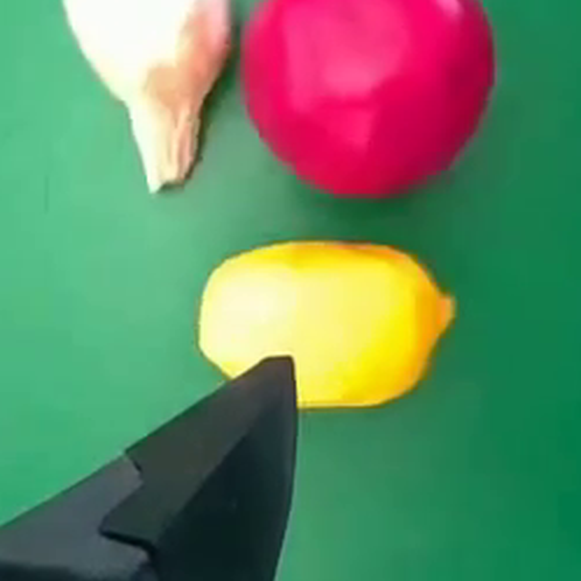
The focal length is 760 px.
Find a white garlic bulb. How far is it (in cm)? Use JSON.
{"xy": [150, 29], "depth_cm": 19.8}
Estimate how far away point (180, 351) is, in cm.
24.2
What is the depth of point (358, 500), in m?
0.250
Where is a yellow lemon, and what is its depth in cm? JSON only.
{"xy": [323, 325], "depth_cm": 20.2}
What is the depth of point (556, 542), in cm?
25.6
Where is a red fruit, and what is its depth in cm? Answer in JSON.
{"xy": [369, 61], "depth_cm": 17.9}
